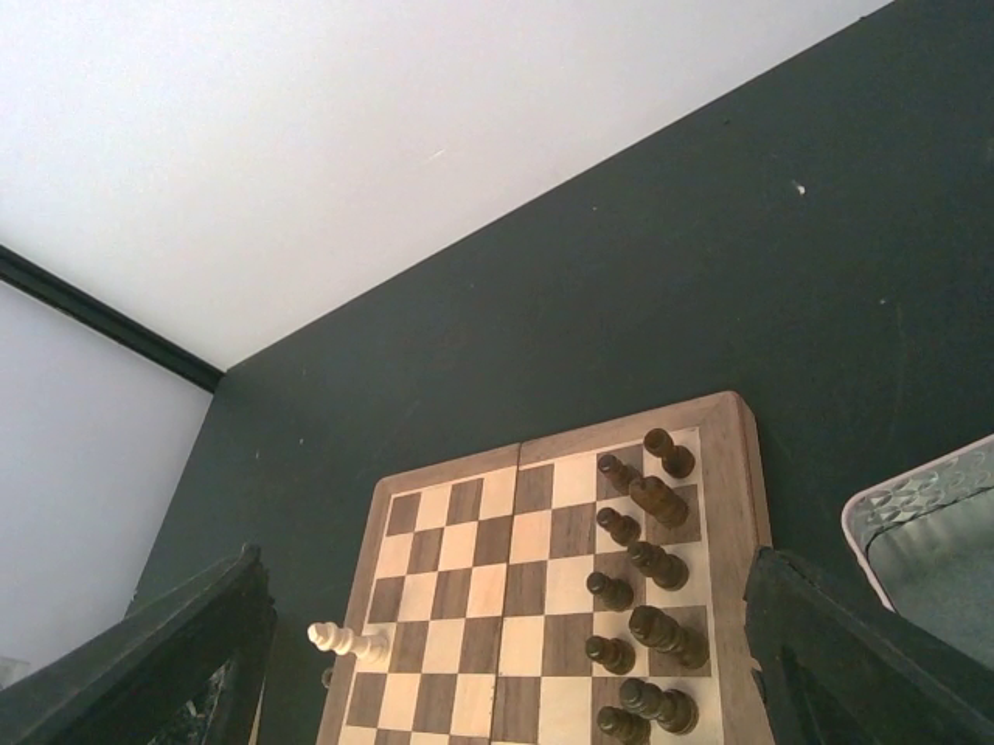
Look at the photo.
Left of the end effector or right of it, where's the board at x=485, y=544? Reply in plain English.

To reach the board, the hand has to go left.

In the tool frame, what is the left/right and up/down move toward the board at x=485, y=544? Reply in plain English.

In the gripper frame, pointing the fingers straight at the board at x=485, y=544 calls for a shift of 1.0 cm left and 19.0 cm down.

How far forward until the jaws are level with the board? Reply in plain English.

The forward distance from the fingertips along the approach axis to the board is 22.4 cm.

